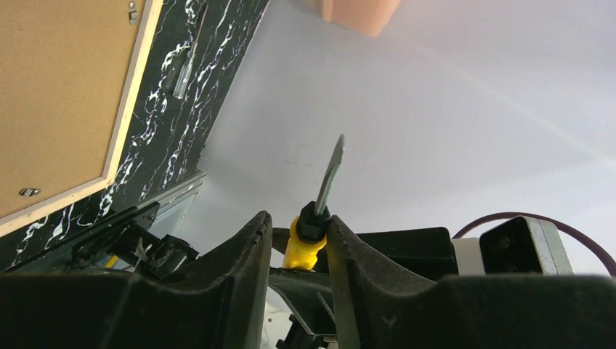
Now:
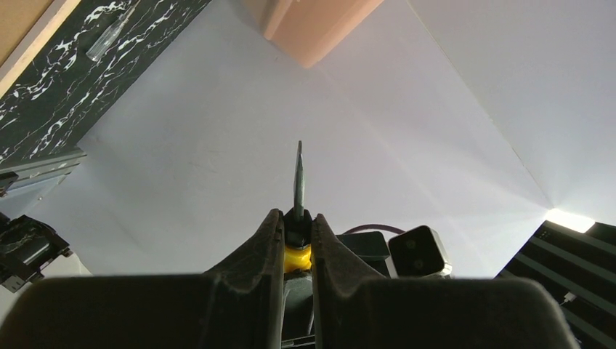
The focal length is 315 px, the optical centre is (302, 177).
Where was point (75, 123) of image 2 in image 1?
[187, 151]
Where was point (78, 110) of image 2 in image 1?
[185, 141]
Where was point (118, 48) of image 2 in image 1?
[197, 80]
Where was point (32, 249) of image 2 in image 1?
[175, 261]
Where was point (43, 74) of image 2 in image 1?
[148, 122]
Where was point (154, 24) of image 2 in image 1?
[220, 48]
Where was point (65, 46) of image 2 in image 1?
[155, 95]
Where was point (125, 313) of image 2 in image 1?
on the gripper
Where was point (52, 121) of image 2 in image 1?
[168, 155]
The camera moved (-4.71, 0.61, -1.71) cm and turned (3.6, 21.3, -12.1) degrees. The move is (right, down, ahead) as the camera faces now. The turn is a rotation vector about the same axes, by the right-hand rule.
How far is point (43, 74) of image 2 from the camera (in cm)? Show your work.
In image 1: (148, 122)
Lens distortion: small
With the camera's turn undone = (148, 122) rotated by (-3.6, -21.3, 12.1) degrees = (-14, 74)
Disparity in x = -14 − 43 = -57 px
Pixels from centre = -14 − 302 = -316 px
Depth = (focal length × move right − pixels from centre × move ahead) / disparity = (315 × (-4.71) − (-316) × (-1.71)) / (-57) = (-1483.65 − 540.36) / (-57) = -2024.01 / (-57) = 35.5 cm
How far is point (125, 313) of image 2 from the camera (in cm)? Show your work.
In image 1: it moves with the camera, so can't triangulate
Depth by eye ≈ 3.1 cm
